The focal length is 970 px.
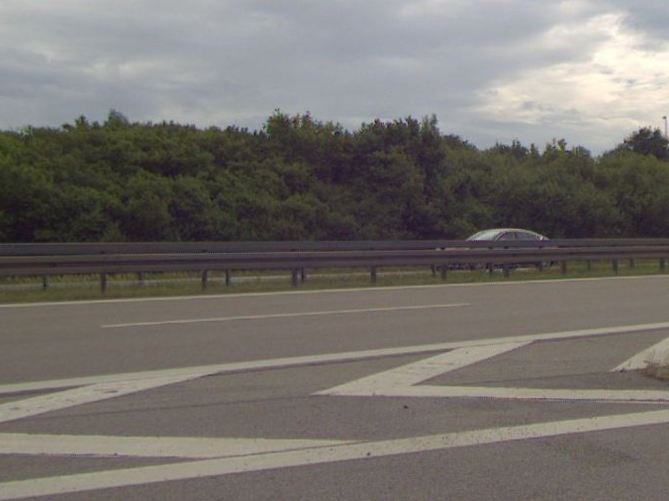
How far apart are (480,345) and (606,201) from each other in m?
44.3

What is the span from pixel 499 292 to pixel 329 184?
2920 centimetres

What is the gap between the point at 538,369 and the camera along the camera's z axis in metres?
8.60

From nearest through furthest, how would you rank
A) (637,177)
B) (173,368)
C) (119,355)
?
(173,368) → (119,355) → (637,177)

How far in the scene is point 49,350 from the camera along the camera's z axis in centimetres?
973

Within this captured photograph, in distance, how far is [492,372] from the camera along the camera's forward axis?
8.53 meters

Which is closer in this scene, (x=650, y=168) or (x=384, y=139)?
(x=384, y=139)

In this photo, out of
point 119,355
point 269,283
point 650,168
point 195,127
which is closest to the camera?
point 119,355

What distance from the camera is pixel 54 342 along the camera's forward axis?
10427mm

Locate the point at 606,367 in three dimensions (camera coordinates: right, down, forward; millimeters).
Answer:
(2480, 1023, 8748)

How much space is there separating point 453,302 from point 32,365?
725cm

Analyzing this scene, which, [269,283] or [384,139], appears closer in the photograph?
[269,283]

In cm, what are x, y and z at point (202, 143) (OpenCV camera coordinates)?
(-569, -448, 4287)

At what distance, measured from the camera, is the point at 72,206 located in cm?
3590

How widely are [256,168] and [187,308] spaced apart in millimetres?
29152

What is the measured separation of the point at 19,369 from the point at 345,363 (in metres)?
2.84

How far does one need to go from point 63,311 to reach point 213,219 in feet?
82.4

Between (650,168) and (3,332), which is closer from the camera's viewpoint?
(3,332)

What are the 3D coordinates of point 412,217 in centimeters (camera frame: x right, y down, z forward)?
(377, -150, 4625)

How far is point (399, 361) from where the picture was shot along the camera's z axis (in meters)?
9.03

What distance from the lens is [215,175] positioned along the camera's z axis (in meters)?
40.9

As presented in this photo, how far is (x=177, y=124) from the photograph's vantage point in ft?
146

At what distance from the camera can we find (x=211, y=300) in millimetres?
15138
